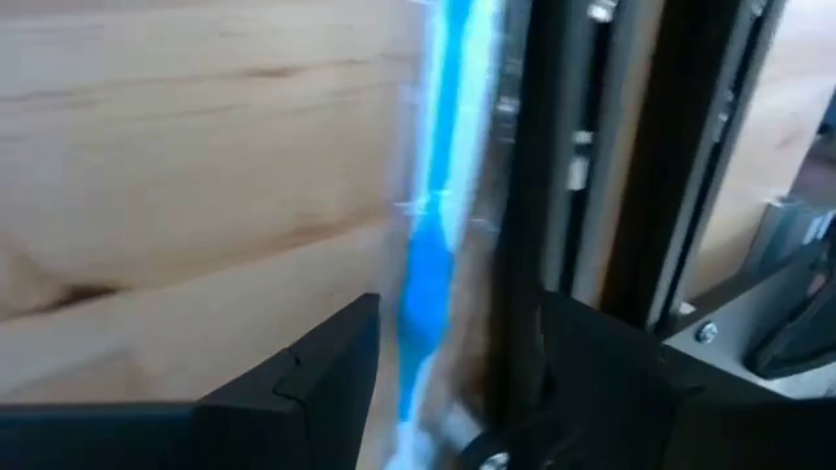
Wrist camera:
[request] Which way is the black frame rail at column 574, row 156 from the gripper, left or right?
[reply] Right.
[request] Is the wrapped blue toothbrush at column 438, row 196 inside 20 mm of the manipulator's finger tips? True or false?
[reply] False.
